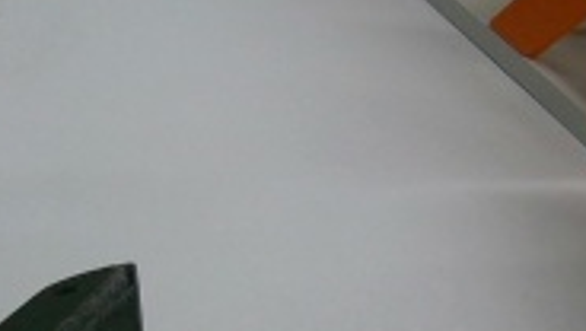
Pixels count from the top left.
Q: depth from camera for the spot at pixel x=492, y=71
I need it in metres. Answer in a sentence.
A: I'd estimate 0.349 metres.
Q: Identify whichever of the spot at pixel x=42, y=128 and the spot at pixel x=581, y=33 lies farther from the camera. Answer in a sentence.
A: The spot at pixel x=581, y=33 sits farther back.
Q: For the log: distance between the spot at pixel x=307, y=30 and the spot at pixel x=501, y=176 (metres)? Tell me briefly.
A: 0.128 metres
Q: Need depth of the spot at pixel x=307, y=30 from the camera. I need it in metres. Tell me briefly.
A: About 0.342 metres from the camera.
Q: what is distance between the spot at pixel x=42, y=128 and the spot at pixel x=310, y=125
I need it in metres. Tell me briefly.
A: Estimated: 0.092 metres.
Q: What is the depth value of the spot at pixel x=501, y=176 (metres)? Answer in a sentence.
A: That's 0.262 metres.
